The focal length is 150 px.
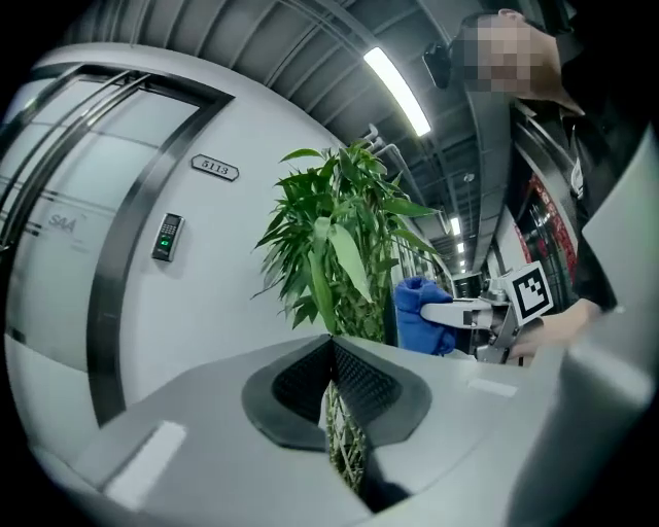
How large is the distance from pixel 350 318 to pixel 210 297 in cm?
52.5

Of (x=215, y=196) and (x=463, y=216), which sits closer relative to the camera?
(x=215, y=196)

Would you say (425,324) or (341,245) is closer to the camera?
(425,324)

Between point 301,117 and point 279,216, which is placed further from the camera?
point 301,117

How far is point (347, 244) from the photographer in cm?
27.6

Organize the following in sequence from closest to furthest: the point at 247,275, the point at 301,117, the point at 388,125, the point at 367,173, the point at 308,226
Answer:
1. the point at 367,173
2. the point at 308,226
3. the point at 247,275
4. the point at 301,117
5. the point at 388,125

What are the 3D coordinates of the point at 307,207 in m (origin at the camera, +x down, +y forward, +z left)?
(-0.171, 0.482, 0.069)

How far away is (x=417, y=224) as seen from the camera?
11.258 feet

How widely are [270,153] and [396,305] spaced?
1.181 meters

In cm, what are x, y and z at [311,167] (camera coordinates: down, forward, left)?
(-78.9, 119.5, 14.6)

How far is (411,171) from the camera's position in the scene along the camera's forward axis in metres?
2.286

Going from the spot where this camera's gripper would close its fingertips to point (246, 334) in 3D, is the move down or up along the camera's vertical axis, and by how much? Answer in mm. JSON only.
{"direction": "down", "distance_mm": 249}

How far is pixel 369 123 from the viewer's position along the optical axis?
64.50 inches

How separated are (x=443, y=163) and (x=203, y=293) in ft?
10.943

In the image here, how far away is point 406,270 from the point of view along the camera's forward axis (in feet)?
7.273

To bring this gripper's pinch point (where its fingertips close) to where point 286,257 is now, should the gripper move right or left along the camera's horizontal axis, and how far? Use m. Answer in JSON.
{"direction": "left", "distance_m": 0.124}

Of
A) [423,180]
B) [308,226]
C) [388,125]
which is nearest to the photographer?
[308,226]

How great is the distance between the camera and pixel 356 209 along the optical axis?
374mm

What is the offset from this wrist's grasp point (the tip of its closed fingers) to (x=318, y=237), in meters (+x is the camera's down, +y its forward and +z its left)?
(-0.099, 0.191, 0.028)

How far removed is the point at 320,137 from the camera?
1.495 meters

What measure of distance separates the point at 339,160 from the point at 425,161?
2558mm

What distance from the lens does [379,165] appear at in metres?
0.402

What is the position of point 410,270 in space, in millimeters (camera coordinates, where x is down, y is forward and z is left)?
(153, 2288, -1286)

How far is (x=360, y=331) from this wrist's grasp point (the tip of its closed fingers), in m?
0.385

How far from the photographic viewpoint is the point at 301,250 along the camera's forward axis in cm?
39.8

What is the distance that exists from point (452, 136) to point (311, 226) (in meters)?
2.766

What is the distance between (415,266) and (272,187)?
2796mm
